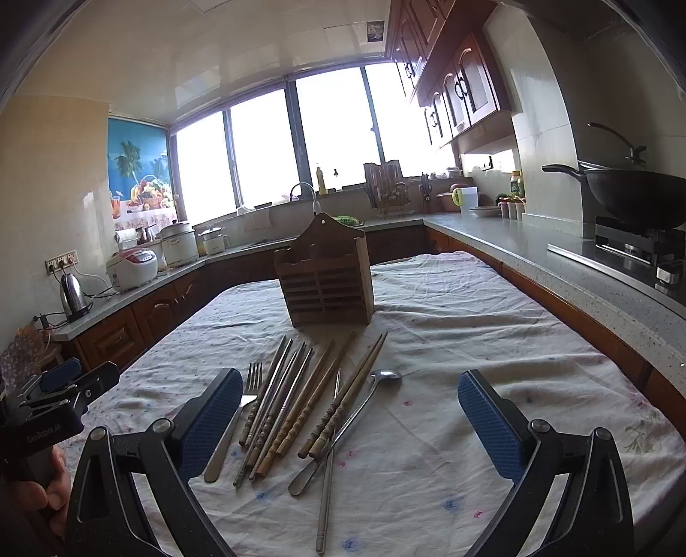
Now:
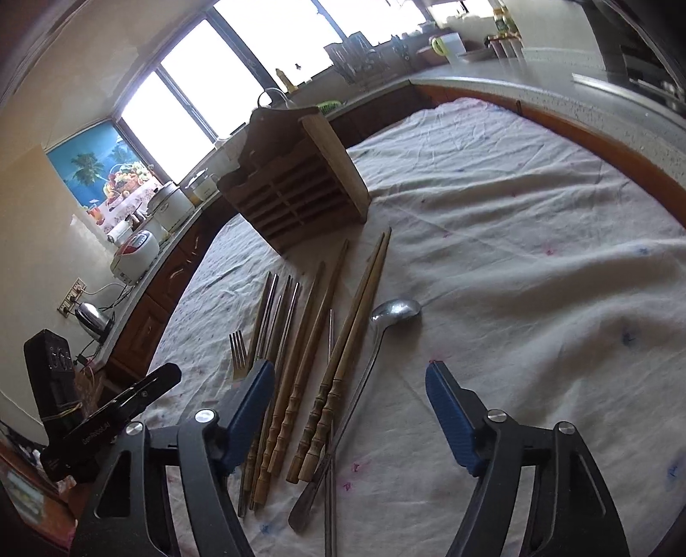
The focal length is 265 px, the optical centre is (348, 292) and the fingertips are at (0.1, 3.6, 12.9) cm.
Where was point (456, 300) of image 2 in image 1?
[425, 374]
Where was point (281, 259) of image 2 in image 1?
[295, 330]
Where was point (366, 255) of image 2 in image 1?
[367, 344]
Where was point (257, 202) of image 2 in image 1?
[298, 281]
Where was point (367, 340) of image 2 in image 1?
[365, 387]
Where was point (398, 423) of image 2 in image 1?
[381, 431]
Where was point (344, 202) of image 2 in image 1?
[360, 306]
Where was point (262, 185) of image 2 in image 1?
[307, 271]
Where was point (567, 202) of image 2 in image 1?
[508, 333]
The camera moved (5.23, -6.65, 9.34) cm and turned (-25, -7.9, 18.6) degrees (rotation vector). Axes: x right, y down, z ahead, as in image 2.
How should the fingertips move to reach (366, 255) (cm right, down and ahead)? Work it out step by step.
Same point in image 1: (367, 344)
Lens distortion: small
Without the rotation = (367, 344) rotated by (25, 7.9, -18.6) degrees = (402, 213)
Disparity in y = 213 - 255 = -42 px
Pixels from centre = 213 - 292 = -79 px
Depth = (focal length * move down - pixels from centre * move ahead) / disparity = (265 * (-6.65) - (-79) * 9.34) / (-42) = (-1762.25 - (-737.86)) / (-42) = -1024.39 / (-42) = 24.4 cm
Right of the camera = (x - centre x) * depth / focal length = (366 - 348) * 24.4 / 265 = 1.7 cm
Down from the camera = (y - centre y) * depth / focal length = (255 - 292) * 24.4 / 265 = -3.4 cm
From the fingertips = (right, down, depth) - fingertips = (1.7, -3.4, 24.4) - (0.1, 3.6, 12.9) = (1.6, -7.0, 11.5) cm
If I closed now, would that point be between the fingertips? no
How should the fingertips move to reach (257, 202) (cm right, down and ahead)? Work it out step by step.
Same point in image 1: (298, 281)
Lens distortion: too large to triangulate
Depth by eye ≈ 28.2 cm
Right of the camera ≈ -10.5 cm
Down from the camera ≈ -10.6 cm
From the fingertips = (right, down, depth) - fingertips = (-10.5, -10.6, 28.2) - (0.1, 3.6, 12.9) = (-10.6, -14.2, 15.3) cm
If I closed now, would that point be between the fingertips? no
